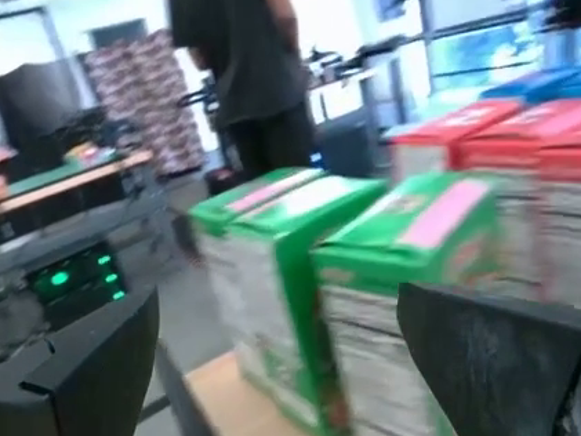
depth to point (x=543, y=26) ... 337 cm.
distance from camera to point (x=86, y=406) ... 6 cm.
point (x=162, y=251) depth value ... 310 cm.
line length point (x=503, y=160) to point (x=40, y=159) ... 278 cm.
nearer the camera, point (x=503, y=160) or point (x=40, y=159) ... Point (x=503, y=160).
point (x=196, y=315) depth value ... 239 cm.
